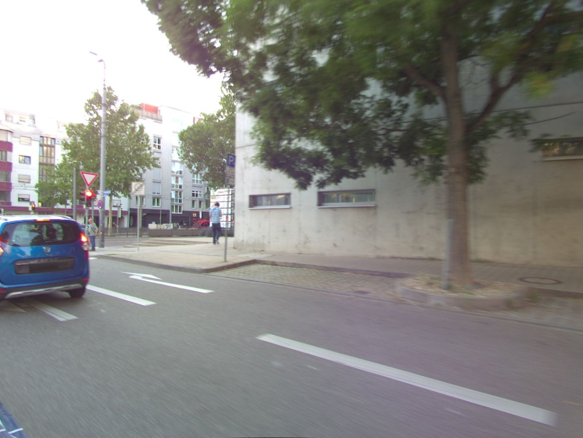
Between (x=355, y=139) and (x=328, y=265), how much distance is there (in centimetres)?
352

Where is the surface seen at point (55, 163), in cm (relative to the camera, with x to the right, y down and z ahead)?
(-3680, -838, 5490)

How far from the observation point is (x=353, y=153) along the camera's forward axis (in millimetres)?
8992

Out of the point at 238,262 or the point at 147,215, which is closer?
the point at 238,262

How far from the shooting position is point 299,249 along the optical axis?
43.2ft

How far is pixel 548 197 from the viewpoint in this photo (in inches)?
387

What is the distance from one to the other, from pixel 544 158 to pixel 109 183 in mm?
33391

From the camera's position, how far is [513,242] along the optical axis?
10.1 m

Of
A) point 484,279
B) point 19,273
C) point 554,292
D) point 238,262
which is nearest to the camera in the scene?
point 19,273

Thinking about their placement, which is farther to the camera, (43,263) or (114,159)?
(114,159)

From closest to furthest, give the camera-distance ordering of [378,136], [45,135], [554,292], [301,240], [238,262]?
1. [554,292]
2. [378,136]
3. [238,262]
4. [301,240]
5. [45,135]

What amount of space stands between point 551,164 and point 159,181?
6756cm

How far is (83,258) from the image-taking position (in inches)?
265

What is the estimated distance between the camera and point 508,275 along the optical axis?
336 inches

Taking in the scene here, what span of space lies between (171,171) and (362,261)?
6588 cm

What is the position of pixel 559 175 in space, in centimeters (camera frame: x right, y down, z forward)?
(691, -110, 973)

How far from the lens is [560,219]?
31.9ft

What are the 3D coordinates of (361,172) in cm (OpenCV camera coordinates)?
(196, -126, 1033)

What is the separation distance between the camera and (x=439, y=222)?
10.9 m

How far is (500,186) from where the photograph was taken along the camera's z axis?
10235 millimetres

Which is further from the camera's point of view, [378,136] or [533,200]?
[533,200]

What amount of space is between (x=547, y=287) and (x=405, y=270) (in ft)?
9.63

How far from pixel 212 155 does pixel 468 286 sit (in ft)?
147
